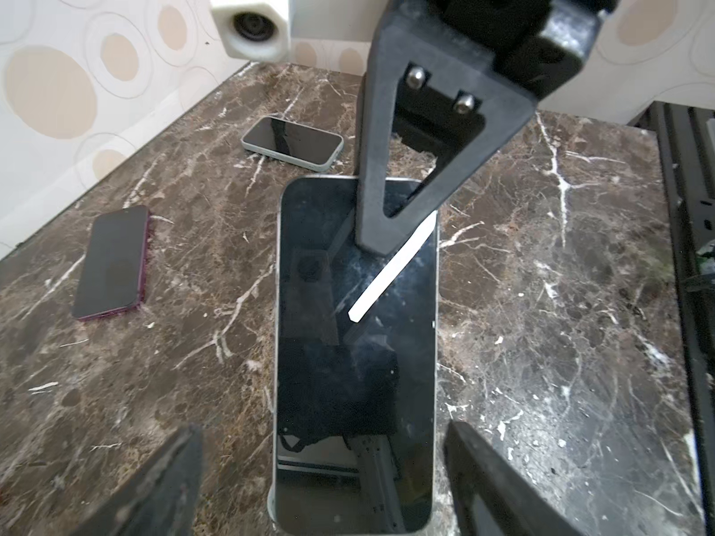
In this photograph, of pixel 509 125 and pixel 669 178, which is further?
pixel 669 178

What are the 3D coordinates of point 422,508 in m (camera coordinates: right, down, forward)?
(0.027, 0.097, 0.133)

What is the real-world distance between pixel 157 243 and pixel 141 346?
0.129 meters

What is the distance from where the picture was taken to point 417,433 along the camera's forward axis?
13.4 cm

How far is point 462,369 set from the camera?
0.924 ft

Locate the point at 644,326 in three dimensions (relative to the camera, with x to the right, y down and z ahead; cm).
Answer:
(26.5, 5.1, 31.2)

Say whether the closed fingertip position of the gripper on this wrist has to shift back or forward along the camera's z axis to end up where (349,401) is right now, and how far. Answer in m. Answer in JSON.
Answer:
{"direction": "forward", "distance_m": 0.036}

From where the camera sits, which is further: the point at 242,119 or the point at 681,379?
the point at 242,119

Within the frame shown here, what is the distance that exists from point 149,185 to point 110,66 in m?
0.186

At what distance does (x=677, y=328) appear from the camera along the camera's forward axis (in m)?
0.313

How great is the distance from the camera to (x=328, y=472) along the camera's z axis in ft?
0.420

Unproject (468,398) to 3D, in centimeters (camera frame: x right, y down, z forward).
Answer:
(9.3, 10.4, 26.9)

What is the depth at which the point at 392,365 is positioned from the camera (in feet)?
0.436

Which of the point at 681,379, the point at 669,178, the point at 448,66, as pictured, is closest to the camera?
the point at 448,66

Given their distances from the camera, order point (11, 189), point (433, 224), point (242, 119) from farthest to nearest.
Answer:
1. point (242, 119)
2. point (11, 189)
3. point (433, 224)

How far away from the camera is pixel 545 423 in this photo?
0.859 feet

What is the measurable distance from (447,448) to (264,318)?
9.29 inches

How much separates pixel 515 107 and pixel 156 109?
598 mm

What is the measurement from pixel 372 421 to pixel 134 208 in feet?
1.332

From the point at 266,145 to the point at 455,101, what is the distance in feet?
1.255

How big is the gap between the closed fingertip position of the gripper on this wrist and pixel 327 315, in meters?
0.048

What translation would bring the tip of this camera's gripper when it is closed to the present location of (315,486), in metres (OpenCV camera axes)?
(-0.007, 0.036, 0.034)

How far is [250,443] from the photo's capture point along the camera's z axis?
23.9 cm

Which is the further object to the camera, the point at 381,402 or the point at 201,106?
the point at 201,106

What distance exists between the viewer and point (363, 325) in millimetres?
131

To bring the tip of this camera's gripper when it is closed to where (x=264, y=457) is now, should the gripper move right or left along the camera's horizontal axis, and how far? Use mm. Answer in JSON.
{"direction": "left", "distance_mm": 64}

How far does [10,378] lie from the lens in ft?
0.836
